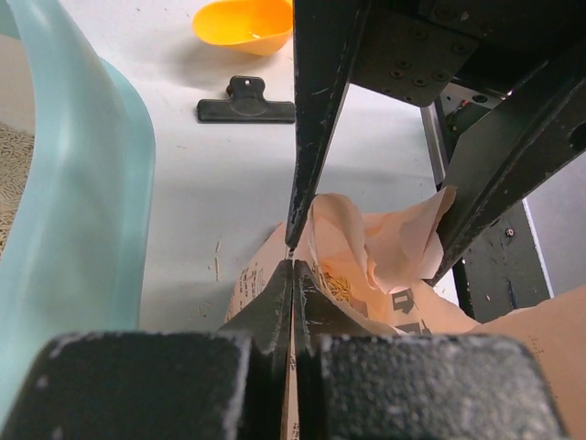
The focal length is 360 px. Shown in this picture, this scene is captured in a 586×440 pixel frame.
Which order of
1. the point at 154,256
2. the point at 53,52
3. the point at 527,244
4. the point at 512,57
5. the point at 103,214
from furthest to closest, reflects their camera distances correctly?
1. the point at 527,244
2. the point at 154,256
3. the point at 103,214
4. the point at 53,52
5. the point at 512,57

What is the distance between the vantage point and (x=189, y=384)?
3.2 cm

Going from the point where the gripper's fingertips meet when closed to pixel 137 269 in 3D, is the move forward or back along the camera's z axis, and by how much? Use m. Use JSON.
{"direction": "forward", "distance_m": 0.050}

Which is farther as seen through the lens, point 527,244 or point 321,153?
point 527,244

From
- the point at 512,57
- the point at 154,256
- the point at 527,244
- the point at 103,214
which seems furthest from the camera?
the point at 527,244

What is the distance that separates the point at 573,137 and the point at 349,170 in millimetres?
285

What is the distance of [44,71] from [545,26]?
182mm

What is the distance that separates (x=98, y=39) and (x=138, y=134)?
7.42 inches

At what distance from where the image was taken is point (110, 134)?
0.186 m

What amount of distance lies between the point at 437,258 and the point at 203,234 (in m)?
0.220

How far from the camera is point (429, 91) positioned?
0.483 ft

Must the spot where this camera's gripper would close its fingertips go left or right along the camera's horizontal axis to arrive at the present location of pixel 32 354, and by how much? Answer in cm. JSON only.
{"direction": "left", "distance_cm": 9.1}

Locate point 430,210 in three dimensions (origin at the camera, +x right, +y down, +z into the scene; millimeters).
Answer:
(54, -5, 143)

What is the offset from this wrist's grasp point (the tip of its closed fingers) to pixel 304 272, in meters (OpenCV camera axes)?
(0.005, 0.001, -0.018)

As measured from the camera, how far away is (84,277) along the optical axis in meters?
0.157

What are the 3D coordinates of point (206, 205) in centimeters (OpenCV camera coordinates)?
(-8.0, -1.5, 32.1)

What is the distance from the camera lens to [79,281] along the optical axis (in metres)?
0.152

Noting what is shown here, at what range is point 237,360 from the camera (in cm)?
3.5

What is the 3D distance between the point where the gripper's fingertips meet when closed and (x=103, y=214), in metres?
0.099

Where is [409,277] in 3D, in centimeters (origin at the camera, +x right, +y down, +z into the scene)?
(4.7, 2.2, 14.7)

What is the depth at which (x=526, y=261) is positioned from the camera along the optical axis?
428 millimetres

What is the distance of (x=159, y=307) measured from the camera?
0.922ft

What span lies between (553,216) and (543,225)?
2.8 cm

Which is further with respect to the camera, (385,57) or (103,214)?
(103,214)

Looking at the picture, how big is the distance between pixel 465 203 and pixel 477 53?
2.11 inches

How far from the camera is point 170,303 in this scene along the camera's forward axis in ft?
0.934

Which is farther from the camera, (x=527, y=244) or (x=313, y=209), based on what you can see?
(x=527, y=244)
